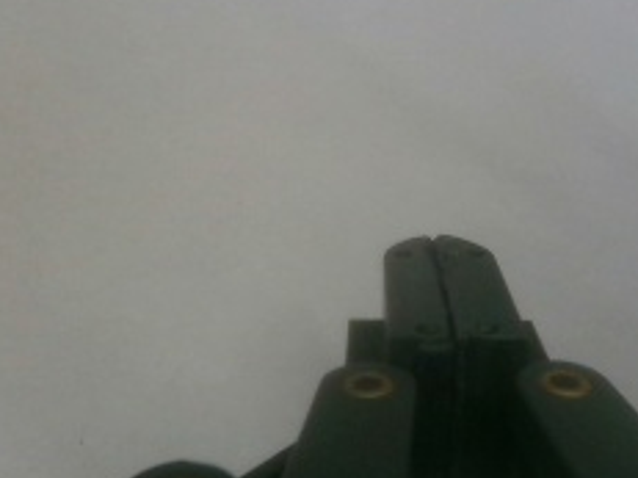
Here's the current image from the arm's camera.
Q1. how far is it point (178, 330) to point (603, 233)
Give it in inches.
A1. My estimate is 4.7 in.

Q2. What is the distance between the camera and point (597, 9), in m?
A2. It's about 0.187 m away.

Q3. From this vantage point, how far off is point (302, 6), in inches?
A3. It's about 8.0 in away.

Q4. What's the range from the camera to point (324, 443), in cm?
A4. Estimated at 6.3 cm.

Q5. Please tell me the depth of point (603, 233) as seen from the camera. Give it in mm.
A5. Roughly 159 mm.

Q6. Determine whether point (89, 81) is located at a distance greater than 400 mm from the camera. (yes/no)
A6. no

